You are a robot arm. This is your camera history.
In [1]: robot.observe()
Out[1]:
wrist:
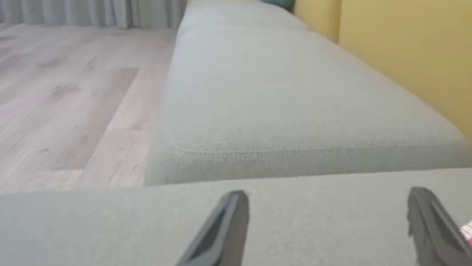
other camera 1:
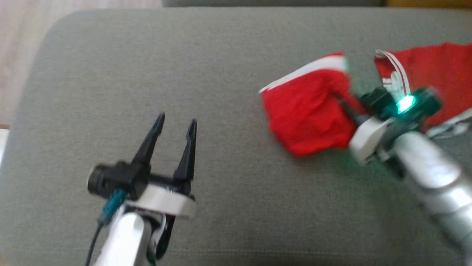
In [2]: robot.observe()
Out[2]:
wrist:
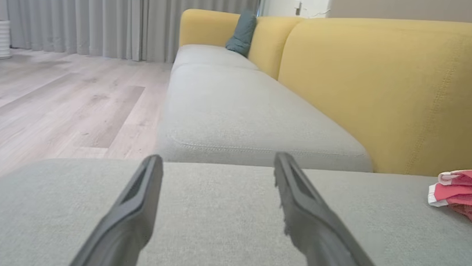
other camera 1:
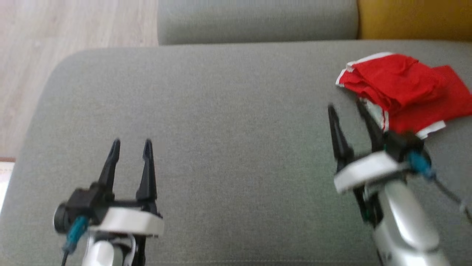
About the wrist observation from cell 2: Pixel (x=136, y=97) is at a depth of 2063 millimetres.
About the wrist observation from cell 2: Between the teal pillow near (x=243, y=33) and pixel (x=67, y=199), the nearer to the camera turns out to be pixel (x=67, y=199).
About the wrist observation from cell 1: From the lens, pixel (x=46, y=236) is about 371 millimetres away.
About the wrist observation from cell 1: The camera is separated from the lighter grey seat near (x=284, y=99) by 731 millimetres.
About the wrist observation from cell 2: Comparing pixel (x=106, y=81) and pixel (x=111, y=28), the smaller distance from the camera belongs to pixel (x=106, y=81).
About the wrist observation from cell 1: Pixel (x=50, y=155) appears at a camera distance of 1384 millimetres.
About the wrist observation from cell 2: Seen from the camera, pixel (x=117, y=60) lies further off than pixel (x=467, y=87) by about 2836 millimetres.
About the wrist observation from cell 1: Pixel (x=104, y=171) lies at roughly 1283 millimetres from the camera.
